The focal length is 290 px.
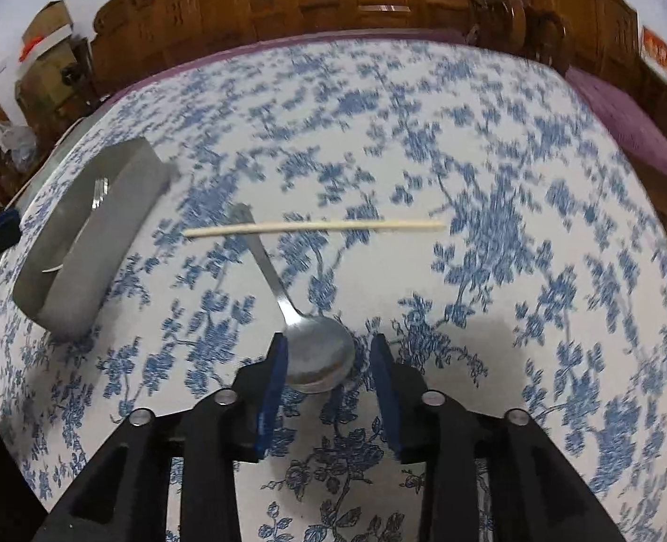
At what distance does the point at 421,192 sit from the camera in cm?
20.4

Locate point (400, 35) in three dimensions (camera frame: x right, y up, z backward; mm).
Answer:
(233, 803, -729)

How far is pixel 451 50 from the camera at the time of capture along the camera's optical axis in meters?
0.372

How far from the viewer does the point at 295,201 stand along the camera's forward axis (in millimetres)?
215

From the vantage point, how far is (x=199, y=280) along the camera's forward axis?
19.1 centimetres

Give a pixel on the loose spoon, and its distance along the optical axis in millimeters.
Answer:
[319, 354], 136 millimeters

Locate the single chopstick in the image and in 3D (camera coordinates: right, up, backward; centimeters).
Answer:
(316, 228), at (-1.1, 2.9, -19.8)

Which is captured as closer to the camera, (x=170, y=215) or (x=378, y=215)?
(x=378, y=215)

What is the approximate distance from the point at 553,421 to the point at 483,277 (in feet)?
0.330

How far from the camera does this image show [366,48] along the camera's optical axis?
0.395 meters

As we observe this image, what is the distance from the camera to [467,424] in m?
0.064

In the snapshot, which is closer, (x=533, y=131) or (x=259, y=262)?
(x=259, y=262)

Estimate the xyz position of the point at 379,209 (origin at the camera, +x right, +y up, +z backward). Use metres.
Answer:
(0.032, 0.043, -0.200)

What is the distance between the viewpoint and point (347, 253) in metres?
0.186

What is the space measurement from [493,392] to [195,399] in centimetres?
16.9

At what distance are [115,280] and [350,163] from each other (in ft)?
0.759

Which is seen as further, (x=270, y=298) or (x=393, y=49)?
(x=393, y=49)

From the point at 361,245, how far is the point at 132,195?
0.213m

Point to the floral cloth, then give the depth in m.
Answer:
[472,151], 0.222 m

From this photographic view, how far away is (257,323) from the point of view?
16.9cm
